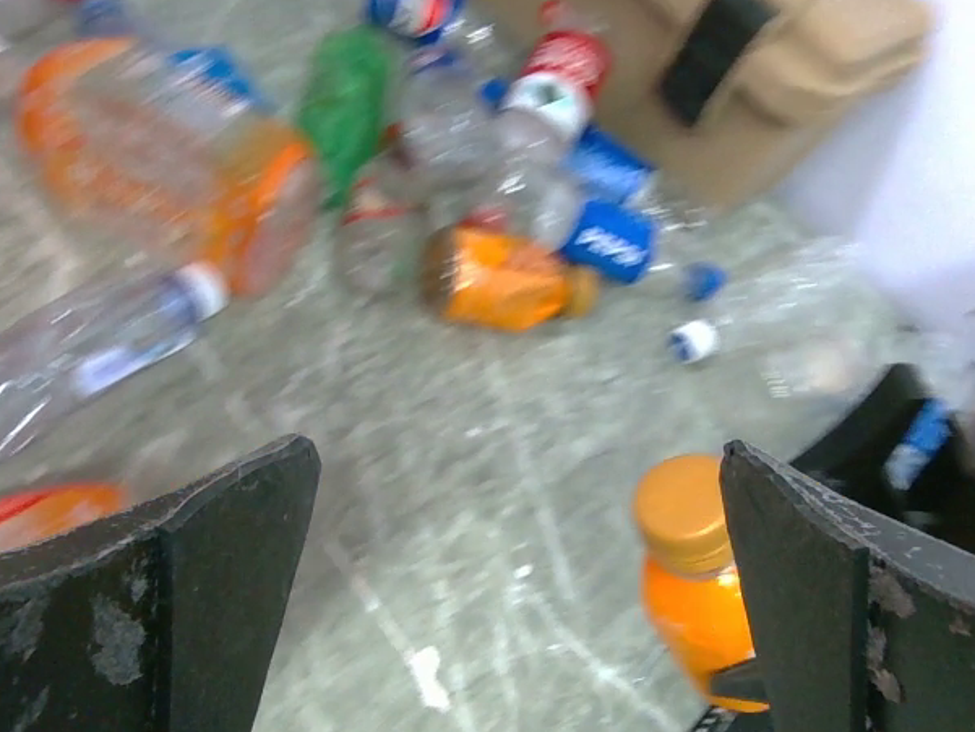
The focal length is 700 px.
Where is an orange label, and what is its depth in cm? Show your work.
Position in the image: (510, 291)
Edges: (499, 327), (515, 237)
Apparent size = √((515 − 499)² + (327 − 237)²) = 91 px
Physical size ≈ 6.2 cm
Distance from the camera = focal length × physical size / apparent size = 700 × 6.2 / 91 = 47.7 cm
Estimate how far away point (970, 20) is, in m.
0.624
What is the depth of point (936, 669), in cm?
6.7
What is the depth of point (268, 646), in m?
0.126
